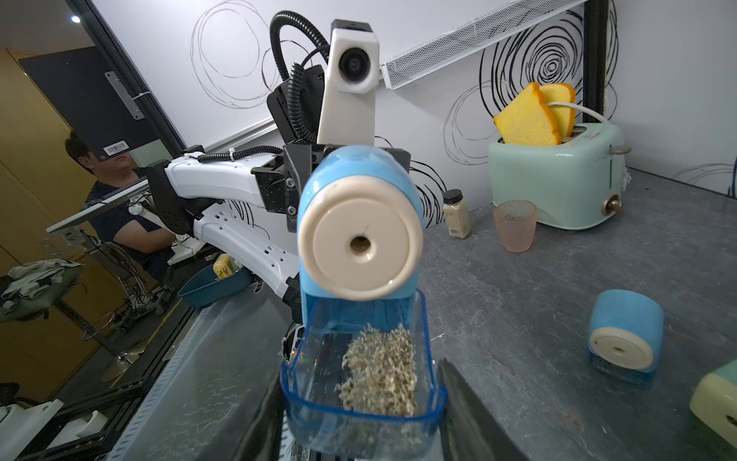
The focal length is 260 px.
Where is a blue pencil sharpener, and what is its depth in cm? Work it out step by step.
Location: (625, 325)
Endpoints: (617, 377), (633, 292)
Size in the image = sqrt((633 - 617)^2 + (377 - 292)^2) = 86 px
True size ≈ 9.6 cm
Distance from the camera = focal length * true size / size in the image = 260 * 9.6 / 86 = 29.0 cm
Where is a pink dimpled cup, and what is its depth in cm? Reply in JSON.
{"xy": [515, 215], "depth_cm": 49.7}
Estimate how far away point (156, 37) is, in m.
0.568
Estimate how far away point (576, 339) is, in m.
0.356
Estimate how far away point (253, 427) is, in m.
0.062
